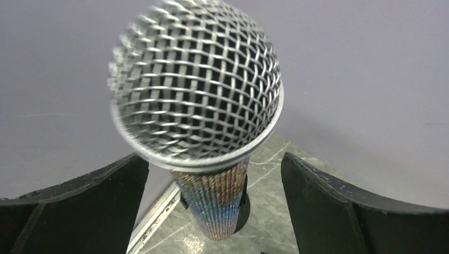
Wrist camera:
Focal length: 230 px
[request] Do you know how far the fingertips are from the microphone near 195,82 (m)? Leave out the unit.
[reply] 0.10
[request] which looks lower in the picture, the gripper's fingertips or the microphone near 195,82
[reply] the gripper's fingertips
